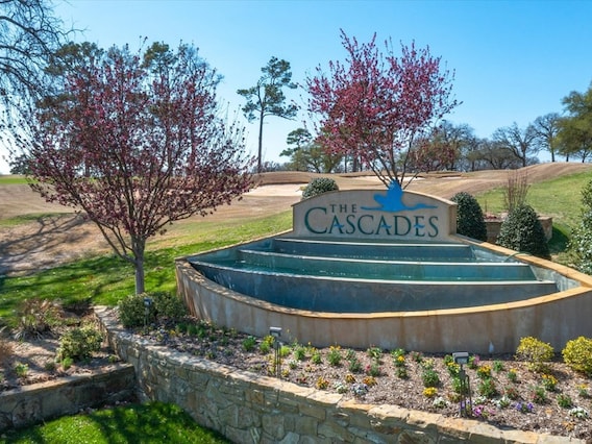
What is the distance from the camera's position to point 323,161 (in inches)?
1850

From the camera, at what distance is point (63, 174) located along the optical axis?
6.81 metres

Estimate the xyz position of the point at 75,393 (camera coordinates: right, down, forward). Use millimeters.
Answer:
(-2681, 2088, 5616)

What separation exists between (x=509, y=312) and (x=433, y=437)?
2042 mm

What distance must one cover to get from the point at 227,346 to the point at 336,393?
196 cm

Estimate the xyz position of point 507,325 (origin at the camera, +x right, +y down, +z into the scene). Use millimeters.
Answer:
(2332, 1145, 4960)

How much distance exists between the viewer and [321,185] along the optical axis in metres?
13.1

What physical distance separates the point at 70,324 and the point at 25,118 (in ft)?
11.3

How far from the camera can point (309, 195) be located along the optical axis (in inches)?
514

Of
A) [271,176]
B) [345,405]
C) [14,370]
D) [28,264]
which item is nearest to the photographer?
[345,405]

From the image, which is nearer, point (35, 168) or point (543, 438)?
point (543, 438)

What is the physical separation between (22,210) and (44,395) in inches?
683

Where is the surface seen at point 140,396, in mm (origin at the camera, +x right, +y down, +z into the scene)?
(-2023, 2270, 5973)

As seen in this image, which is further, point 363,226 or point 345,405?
point 363,226

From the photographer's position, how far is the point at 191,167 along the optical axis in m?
7.36

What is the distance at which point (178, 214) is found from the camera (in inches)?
296

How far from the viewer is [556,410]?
3613 millimetres

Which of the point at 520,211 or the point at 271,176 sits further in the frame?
the point at 271,176

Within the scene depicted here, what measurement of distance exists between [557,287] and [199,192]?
5.38 m

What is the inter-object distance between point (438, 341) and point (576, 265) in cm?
348

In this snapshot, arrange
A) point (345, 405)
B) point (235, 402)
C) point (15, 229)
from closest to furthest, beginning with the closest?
point (345, 405), point (235, 402), point (15, 229)

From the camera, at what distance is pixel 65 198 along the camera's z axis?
7046 millimetres

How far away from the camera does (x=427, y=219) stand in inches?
343
